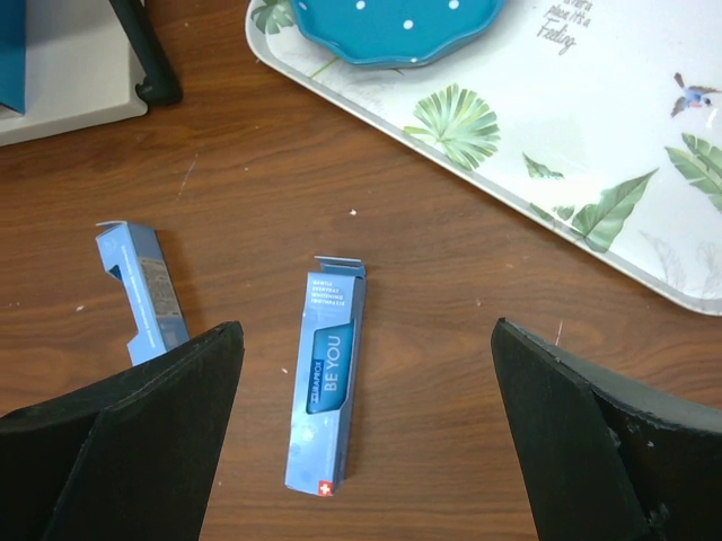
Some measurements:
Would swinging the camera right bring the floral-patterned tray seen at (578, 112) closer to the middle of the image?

Yes.

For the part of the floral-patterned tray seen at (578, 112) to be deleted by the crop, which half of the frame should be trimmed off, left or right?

Right.

